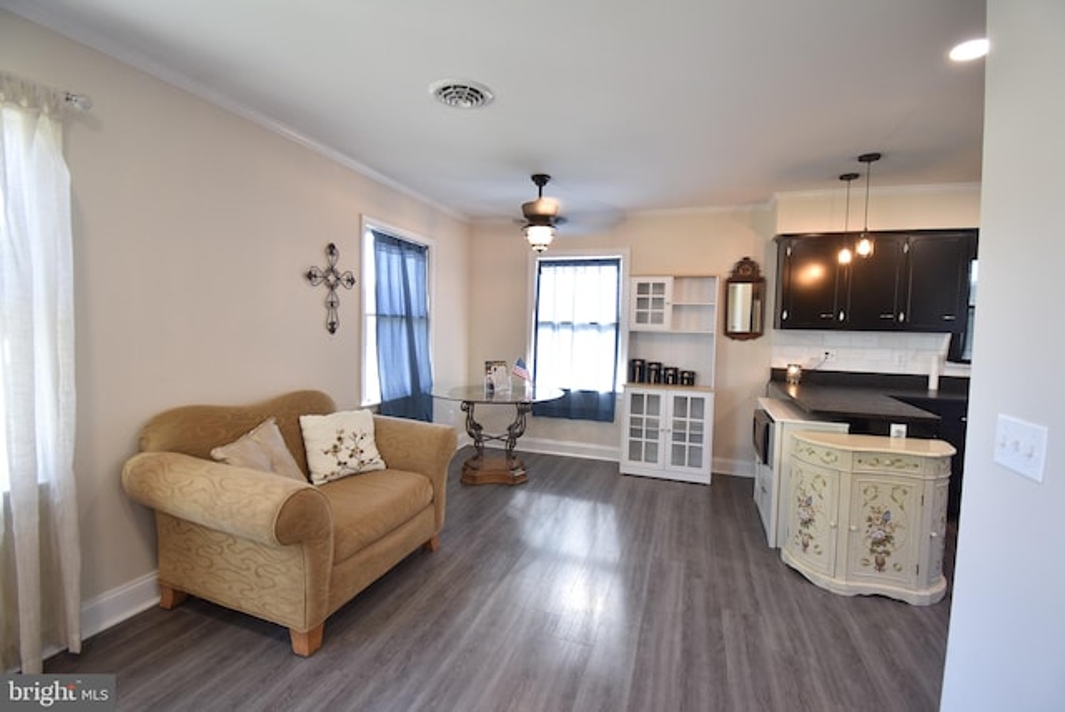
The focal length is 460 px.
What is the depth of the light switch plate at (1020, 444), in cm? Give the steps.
Endpoints: (999, 415), (1042, 482)
Real size ≈ 18.4 cm
Apparent size = √((1042 - 999)² + (482 - 415)²) = 80 px
Depth = focal length × real size / apparent size = 460 × 18.4 / 80 = 105.8 cm
